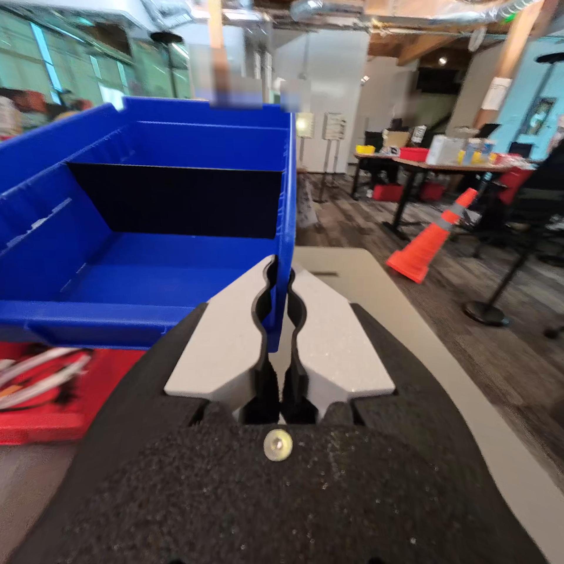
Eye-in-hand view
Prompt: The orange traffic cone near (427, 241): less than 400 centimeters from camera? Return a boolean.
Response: true

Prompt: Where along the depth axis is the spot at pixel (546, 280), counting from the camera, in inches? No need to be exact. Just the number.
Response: 79

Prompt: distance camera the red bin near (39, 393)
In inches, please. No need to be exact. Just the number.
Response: 12

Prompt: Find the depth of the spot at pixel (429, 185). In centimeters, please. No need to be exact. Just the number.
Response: 422

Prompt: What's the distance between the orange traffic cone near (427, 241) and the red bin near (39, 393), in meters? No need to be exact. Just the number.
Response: 2.09

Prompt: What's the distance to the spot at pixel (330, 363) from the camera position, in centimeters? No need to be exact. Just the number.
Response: 7

